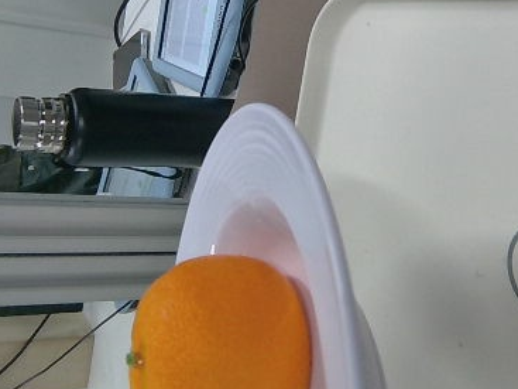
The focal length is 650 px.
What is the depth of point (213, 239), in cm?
23.5
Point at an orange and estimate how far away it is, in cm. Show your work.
Pixel: (219, 360)
Opposite edges: (131, 351), (309, 351)
Size in pixels = 309 - 131 = 178 px
True size ~ 4.8 cm
Depth = focal length * true size / size in pixels = 650 * 4.8 / 178 = 17.5 cm
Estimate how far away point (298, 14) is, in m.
0.415
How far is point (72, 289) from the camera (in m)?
0.400
